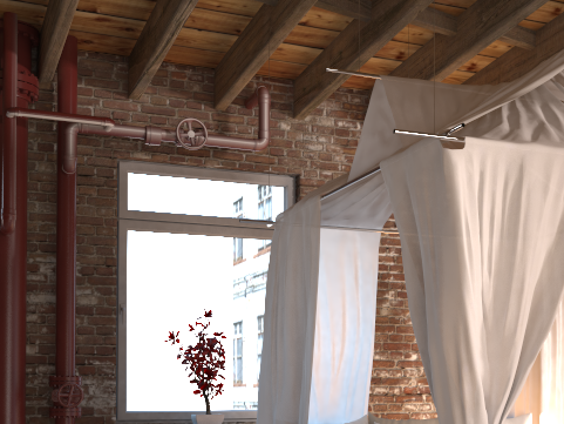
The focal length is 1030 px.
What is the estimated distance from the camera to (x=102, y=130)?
700 centimetres

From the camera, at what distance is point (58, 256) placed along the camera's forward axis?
6.95m

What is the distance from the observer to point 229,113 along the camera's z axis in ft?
25.3

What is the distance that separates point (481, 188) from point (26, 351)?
3830 millimetres

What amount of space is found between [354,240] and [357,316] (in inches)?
18.5

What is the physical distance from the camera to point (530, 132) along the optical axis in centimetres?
460

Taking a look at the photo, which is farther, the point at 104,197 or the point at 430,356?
the point at 104,197

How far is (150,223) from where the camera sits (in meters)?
7.47

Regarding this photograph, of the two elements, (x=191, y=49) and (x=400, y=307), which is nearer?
(x=191, y=49)

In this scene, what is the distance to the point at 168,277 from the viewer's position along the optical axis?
746 cm

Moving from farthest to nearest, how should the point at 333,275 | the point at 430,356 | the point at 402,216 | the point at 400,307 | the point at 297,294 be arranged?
the point at 400,307 → the point at 333,275 → the point at 297,294 → the point at 402,216 → the point at 430,356

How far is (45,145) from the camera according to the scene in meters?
7.27

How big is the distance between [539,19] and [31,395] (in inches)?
160

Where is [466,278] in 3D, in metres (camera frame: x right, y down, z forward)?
(0.73, 0.26, 4.09)

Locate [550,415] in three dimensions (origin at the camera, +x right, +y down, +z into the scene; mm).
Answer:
(1744, 1307, 6516)

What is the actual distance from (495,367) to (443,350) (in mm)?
237

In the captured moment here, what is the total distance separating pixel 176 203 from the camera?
757 cm

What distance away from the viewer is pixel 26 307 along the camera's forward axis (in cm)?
684

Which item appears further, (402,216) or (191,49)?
(191,49)

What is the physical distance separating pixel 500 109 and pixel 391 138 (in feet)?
2.72

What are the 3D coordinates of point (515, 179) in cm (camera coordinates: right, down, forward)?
(96, -14, 429)

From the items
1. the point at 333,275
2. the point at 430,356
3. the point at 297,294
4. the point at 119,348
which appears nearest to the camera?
the point at 430,356

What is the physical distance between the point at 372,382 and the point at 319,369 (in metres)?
1.56
